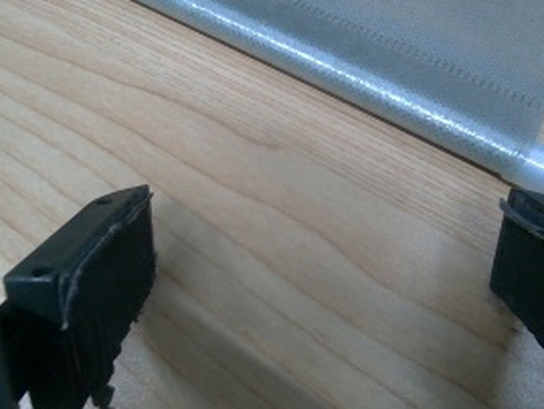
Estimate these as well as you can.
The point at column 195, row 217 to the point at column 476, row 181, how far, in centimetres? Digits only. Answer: 7.3
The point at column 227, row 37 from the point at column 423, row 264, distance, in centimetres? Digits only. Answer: 8.7
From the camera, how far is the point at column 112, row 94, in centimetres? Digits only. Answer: 12.8
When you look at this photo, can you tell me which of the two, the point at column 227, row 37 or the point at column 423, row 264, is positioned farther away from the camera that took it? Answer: point at column 227, row 37
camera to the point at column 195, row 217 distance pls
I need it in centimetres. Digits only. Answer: 11.1
